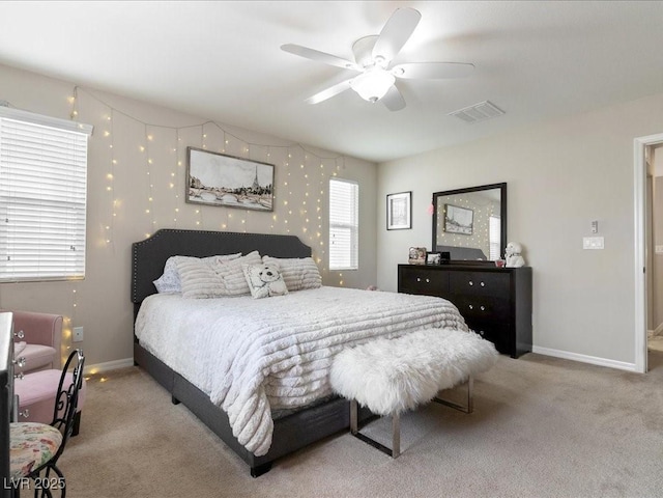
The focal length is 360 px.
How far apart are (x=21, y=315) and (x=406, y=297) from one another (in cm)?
282

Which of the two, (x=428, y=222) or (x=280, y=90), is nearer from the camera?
(x=280, y=90)

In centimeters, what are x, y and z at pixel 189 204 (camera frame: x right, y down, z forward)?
(-146, -45, 363)

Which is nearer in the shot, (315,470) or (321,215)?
(315,470)

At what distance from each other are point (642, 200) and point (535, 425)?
2355 millimetres

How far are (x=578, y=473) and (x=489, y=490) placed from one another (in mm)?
483

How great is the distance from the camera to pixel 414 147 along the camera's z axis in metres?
4.70

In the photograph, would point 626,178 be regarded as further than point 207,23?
Yes

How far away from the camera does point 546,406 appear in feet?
7.93

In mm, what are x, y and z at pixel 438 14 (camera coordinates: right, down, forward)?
(628, -1373, 2078)

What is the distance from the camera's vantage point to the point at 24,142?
109 inches

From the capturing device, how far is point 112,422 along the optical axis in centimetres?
216

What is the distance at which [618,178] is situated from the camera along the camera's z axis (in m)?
3.28

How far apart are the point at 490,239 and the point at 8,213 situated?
4570 millimetres

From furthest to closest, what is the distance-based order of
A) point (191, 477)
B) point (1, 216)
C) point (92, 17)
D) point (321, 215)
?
point (321, 215), point (1, 216), point (92, 17), point (191, 477)

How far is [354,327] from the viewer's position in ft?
6.77

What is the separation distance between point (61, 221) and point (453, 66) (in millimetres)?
3193

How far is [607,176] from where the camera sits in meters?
3.35

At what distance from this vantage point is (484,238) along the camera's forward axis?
4.22 m

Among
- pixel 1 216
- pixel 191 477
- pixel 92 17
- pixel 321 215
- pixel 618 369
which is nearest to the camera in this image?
pixel 191 477

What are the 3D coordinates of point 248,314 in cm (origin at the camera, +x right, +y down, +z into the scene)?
(-50, 39, 213)

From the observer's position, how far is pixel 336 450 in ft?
6.12

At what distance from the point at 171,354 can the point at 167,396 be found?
432mm
